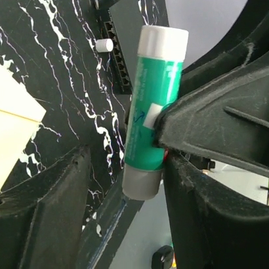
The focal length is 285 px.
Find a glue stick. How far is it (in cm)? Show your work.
Position in the image: (155, 85)
Edge pixels: (137, 199), (165, 27)
Span in the image = √((165 - 137)² + (199 - 27)²) = 174 px
Real span ≈ 7.4 cm
Depth = focal length · real span / span in the image = 285 · 7.4 / 174 = 12.1 cm
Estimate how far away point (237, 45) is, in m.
0.154
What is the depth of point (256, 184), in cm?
295.6
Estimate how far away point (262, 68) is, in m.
0.127
